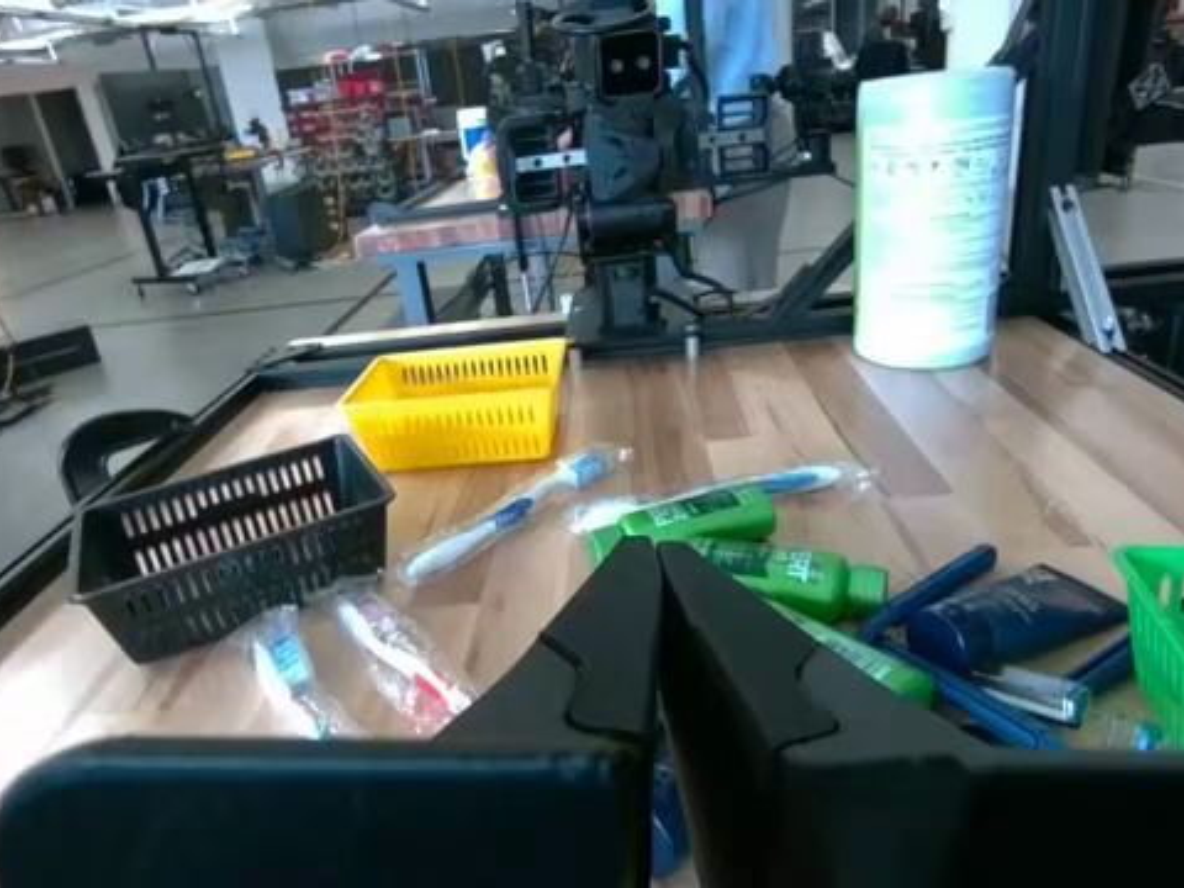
Give the depth of the bottle at <825, 588> relative to the camera. [cm]
Answer: 35 centimetres.
With the gripper opened to 20 centimetres, will the yellow tray at <452, 405> fit between the fingers? Write 1 for yes and 0 for no.
Answer: 1
i need the depth for the yellow tray at <452, 405>
[cm]
Answer: 56 centimetres.
How far are the yellow tray at <452, 405> and the bottle at <825, 588> from each other (cm)?
Answer: 30 centimetres.
